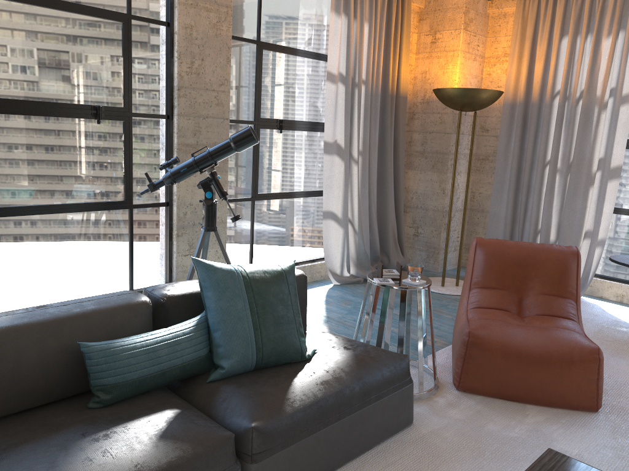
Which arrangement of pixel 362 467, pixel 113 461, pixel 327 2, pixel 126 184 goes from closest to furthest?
pixel 113 461 < pixel 362 467 < pixel 126 184 < pixel 327 2

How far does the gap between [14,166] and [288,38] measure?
2.38m

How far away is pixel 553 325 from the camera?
125 inches

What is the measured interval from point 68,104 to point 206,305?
6.15ft

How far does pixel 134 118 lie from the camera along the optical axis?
12.1 ft

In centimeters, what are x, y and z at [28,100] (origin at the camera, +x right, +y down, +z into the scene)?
(-168, -79, 319)

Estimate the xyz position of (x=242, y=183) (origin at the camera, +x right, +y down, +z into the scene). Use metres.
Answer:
(-0.58, -0.42, 4.45)

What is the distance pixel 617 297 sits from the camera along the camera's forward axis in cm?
504

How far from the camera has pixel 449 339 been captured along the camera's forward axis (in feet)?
12.6

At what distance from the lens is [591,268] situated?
16.2 ft

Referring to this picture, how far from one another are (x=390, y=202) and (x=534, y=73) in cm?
183

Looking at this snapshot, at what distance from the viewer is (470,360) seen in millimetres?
2989

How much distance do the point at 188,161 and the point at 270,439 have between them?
6.39 feet

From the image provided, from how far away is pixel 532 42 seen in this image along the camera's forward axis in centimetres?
518

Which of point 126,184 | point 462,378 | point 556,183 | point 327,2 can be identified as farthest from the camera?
point 556,183

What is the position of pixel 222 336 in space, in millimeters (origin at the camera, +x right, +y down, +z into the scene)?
(-373, 410, 2213)

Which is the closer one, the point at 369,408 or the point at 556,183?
the point at 369,408

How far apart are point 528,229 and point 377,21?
8.09 ft

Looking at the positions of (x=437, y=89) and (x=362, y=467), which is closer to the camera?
(x=362, y=467)

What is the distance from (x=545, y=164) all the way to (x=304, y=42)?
254cm

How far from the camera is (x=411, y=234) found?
5946 millimetres

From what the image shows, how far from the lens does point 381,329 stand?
2906 mm

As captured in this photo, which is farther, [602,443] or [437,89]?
[437,89]
